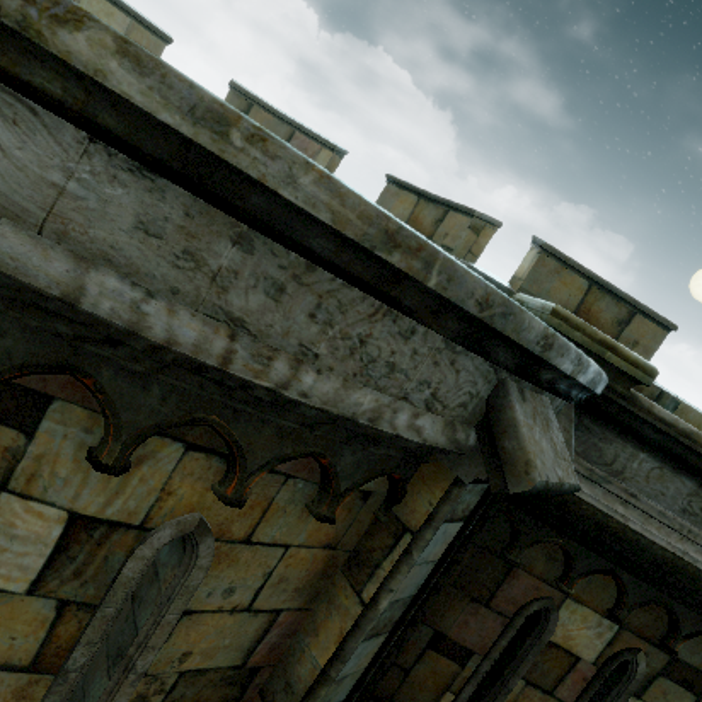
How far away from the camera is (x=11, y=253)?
1.68m

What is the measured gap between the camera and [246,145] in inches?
65.1

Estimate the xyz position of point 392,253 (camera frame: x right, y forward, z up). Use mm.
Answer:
(152, 1989, 367)

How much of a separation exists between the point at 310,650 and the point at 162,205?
284cm

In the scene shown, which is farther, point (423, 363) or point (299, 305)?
point (423, 363)

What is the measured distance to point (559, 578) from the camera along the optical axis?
4997 mm

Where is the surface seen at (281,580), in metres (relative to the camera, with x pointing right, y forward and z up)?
(-0.39, 3.17, -1.28)

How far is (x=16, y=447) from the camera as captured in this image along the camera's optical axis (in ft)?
7.16

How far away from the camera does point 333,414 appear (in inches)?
93.4

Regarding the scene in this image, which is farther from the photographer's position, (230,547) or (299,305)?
(230,547)

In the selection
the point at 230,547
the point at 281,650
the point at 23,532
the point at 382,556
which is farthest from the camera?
the point at 281,650

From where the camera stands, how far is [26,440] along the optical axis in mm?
2183

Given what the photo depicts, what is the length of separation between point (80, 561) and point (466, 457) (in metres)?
1.96

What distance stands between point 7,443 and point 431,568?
255 centimetres

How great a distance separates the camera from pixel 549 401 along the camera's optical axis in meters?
3.56

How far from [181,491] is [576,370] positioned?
221 centimetres

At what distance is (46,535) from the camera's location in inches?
93.0

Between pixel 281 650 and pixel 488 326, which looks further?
pixel 281 650

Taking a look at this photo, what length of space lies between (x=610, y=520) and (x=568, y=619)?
118 cm

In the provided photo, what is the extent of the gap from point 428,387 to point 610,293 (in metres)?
6.53

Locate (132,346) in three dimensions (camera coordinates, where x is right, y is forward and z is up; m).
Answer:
(-0.84, 2.07, 0.02)

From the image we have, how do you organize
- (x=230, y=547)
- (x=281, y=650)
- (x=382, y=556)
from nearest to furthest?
1. (x=230, y=547)
2. (x=382, y=556)
3. (x=281, y=650)

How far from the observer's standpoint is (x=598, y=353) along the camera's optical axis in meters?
4.15
